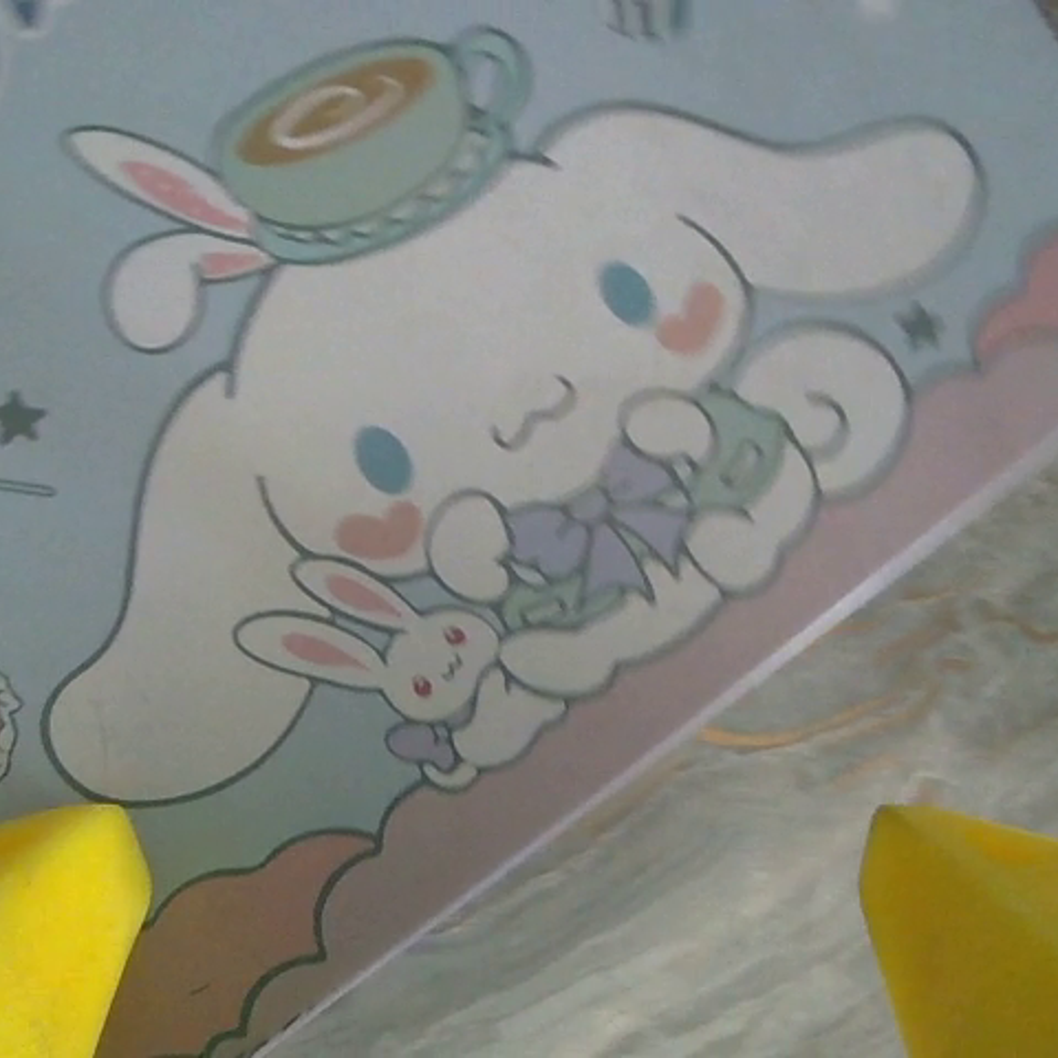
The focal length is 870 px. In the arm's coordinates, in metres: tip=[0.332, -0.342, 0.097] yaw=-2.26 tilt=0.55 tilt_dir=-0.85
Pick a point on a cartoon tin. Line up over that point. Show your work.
Cartoon tin: pixel (428, 331)
Spot straight below the gripper: (490, 842)
Offset right in the image ≈ -0.007 m
Offset up in the image ≈ 0.058 m
Image right, in the arm's axes = (cos(yaw), sin(yaw)) = (cos(-2.26), sin(-2.26)) = (-0.636, -0.772)
Image up, in the arm's axes = (-sin(yaw), cos(yaw)) = (0.772, -0.636)
Move = offset right × image right + offset up × image up = -0.007 × (-0.636, -0.772) + 0.058 × (0.772, -0.636) = (0.049, -0.031) m
New position = tip + move = (0.332, -0.342) + (0.049, -0.031) = (0.381, -0.373) m
Length of the move = √(0.049² + (-0.031)²) = 0.058 m
Already lined up (within 0.02 m)? 0.058 ≥ 0.02, so no
